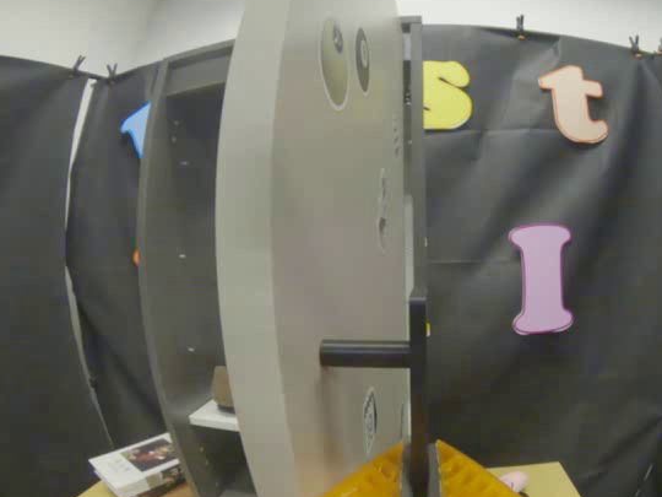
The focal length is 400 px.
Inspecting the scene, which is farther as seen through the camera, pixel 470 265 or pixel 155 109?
pixel 470 265

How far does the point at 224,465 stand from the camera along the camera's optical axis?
0.641m

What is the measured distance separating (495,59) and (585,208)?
57.0 centimetres

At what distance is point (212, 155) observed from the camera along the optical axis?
0.706m

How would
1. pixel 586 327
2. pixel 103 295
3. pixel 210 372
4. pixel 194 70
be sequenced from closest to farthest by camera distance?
pixel 194 70
pixel 210 372
pixel 586 327
pixel 103 295

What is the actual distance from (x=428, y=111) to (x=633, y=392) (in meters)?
1.084

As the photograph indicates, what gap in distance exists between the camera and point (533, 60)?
937 mm

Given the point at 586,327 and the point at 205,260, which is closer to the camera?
the point at 205,260

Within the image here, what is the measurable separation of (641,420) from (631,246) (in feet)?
1.987

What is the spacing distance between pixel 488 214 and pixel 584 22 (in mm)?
907

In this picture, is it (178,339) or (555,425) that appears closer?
(178,339)

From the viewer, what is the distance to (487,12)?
3.302ft

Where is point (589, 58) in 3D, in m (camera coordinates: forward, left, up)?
(0.881, -0.729, 0.713)

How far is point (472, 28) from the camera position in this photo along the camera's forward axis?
992 mm

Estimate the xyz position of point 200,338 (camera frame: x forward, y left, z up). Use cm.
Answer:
(64.9, 23.4, -16.9)

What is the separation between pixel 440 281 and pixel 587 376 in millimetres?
525

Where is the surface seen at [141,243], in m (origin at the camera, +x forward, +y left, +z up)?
(0.535, 0.282, 0.016)

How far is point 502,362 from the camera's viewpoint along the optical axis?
0.929m

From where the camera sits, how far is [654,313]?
794mm

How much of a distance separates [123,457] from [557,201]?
130.8 cm

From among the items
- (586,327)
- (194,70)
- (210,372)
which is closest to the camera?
(194,70)

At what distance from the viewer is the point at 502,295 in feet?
3.075

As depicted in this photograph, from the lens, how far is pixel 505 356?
3.043 ft
